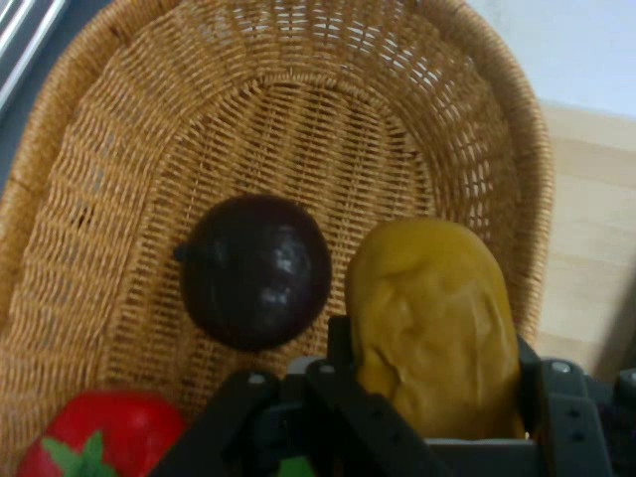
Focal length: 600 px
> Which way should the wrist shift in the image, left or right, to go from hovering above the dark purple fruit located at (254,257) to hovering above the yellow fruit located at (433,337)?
Right.
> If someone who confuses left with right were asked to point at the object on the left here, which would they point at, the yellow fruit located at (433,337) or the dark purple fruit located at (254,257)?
The yellow fruit.
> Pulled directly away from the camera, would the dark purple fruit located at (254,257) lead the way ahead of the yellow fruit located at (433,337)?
Yes.
